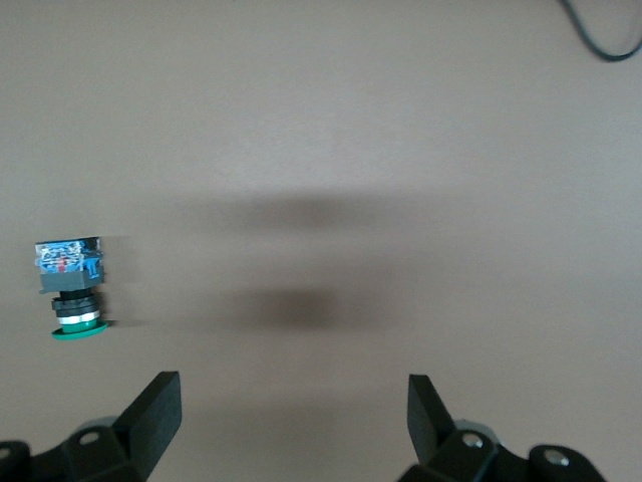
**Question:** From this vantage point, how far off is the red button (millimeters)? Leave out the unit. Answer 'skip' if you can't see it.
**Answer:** skip

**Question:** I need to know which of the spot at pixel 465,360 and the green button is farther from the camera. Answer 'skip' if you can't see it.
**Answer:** spot at pixel 465,360

